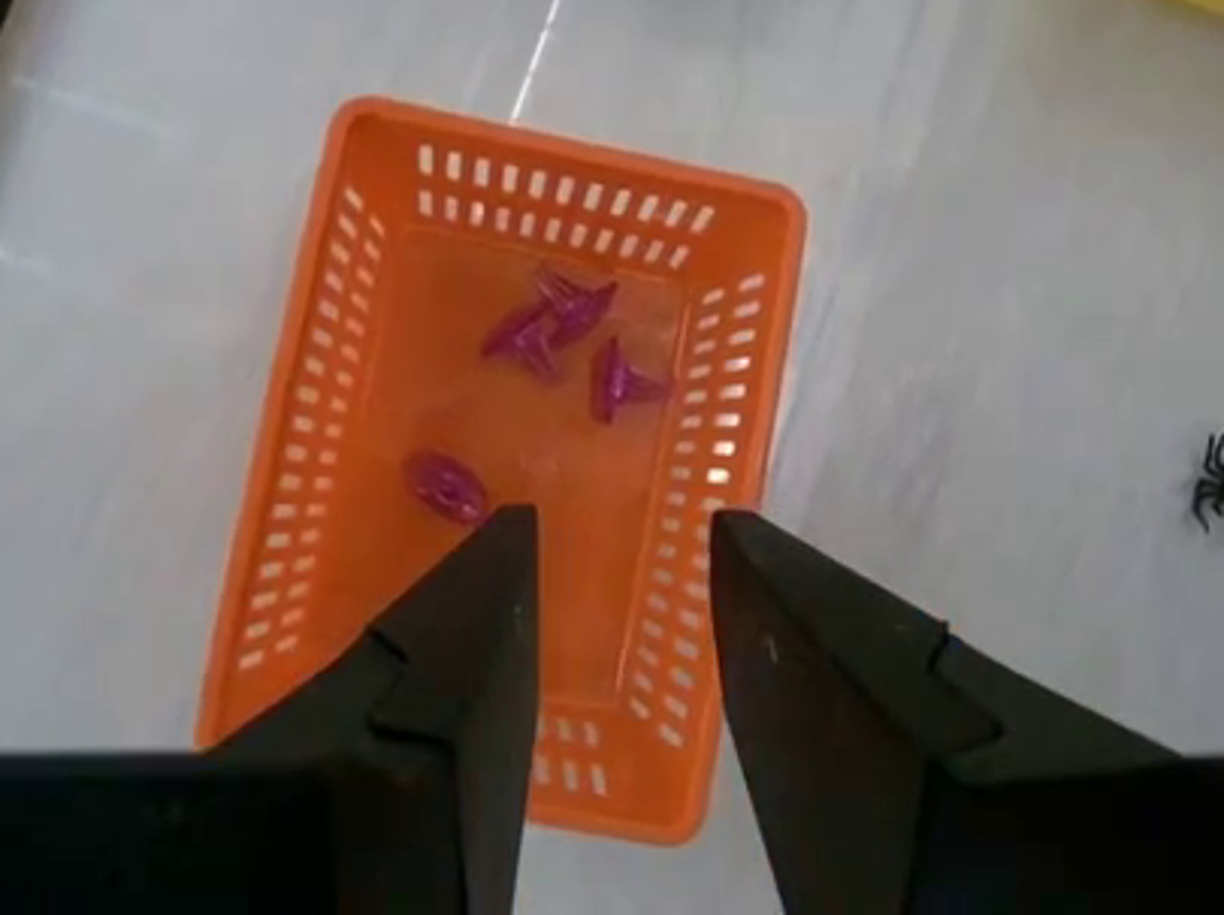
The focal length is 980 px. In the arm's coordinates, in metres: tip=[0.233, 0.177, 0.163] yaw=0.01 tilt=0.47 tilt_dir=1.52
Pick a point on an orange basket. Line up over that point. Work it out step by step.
Orange basket: pixel (324, 418)
Going straight down, the gripper lands at: (561, 524)
Offset right in the image ≈ -0.062 m
Offset up in the image ≈ 0.028 m
Image right, in the arm's axes = (cos(yaw), sin(yaw)) = (cos(0.01), sin(0.01)) = (1.000, 0.010)
Image up, in the arm's axes = (-sin(yaw), cos(yaw)) = (-0.010, 1.000)
Move = offset right × image right + offset up × image up = -0.062 × (1.000, 0.010) + 0.028 × (-0.010, 1.000) = (-0.062, 0.027) m
Goal = tip + move = (0.233, 0.177) + (-0.062, 0.027) = (0.171, 0.204) m
Length of the move = √((-0.062)² + 0.027²) = 0.068 m
Lined up to begin with (within 0.02 m)? 0.068 ≥ 0.02, so no
